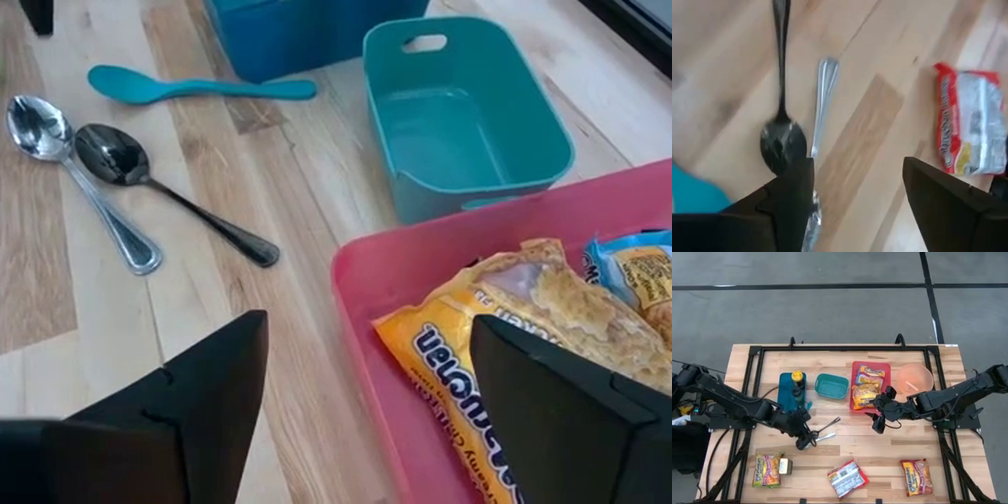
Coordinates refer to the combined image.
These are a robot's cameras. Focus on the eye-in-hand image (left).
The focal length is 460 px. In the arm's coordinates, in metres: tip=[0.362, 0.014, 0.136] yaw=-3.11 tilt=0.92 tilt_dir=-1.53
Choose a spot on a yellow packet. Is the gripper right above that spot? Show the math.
Yellow packet: pixel (451, 373)
Spot straight below the gripper: (350, 444)
Gap right in the image ~ 0.048 m
Gap up in the image ~ 0.027 m
Image right, in the arm's axes = (cos(yaw), sin(yaw)) = (cos(-3.11), sin(-3.11)) = (-1.000, -0.032)
Image up, in the arm's axes = (-sin(yaw), cos(yaw)) = (0.032, -1.000)
Move = gap right * image right + gap up * image up = 0.048 * (-1.000, -0.032) + 0.027 * (0.032, -1.000) = (-0.047, -0.029) m
Goal = tip + move = (0.362, 0.014) + (-0.047, -0.029) = (0.315, -0.015) m
Distance to move = sqrt((-0.047)**2 + (-0.029)**2) = 0.055 m
Lined up (within 0.02 m)? 0.055 >= 0.02, so no
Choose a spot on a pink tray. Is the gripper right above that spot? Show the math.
Pink tray: pixel (364, 301)
Spot straight below the gripper: (350, 444)
Gap right in the image ~ 0.008 m
Gap up in the image ~ 0.075 m
Image right, in the arm's axes = (cos(yaw), sin(yaw)) = (cos(-3.11), sin(-3.11)) = (-1.000, -0.032)
Image up, in the arm's axes = (-sin(yaw), cos(yaw)) = (0.032, -1.000)
Move = gap right * image right + gap up * image up = 0.008 * (-1.000, -0.032) + 0.075 * (0.032, -1.000) = (-0.006, -0.075) m
Goal = tip + move = (0.362, 0.014) + (-0.006, -0.075) = (0.356, -0.061) m
Distance to move = sqrt((-0.006)**2 + (-0.075)**2) = 0.075 m
Lined up (within 0.02 m)? 0.075 >= 0.02, so no
